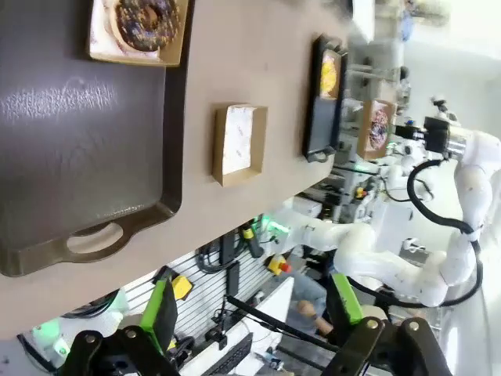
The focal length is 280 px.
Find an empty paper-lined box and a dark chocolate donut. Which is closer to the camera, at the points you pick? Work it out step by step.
Empty paper-lined box: pixel (239, 142), depth ≈ 55.5 cm
Dark chocolate donut: pixel (145, 19), depth ≈ 26.6 cm
Comparison: 26.6 < 55.5
Closer to the camera: dark chocolate donut
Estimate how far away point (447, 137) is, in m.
0.55
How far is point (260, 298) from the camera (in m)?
1.22
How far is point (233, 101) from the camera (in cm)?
50.5
